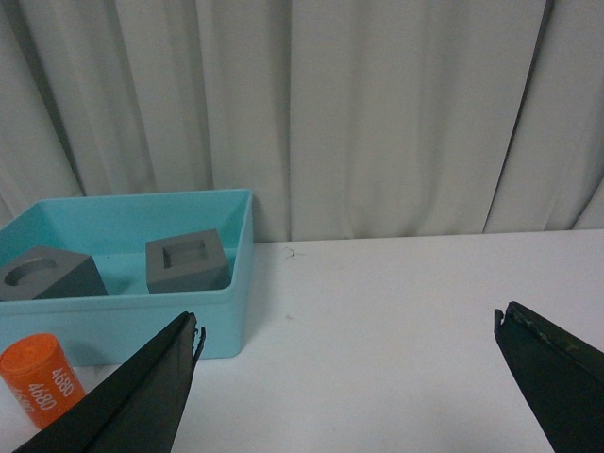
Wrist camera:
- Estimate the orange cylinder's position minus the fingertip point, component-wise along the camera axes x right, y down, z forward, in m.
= -0.232, 0.096, 0.212
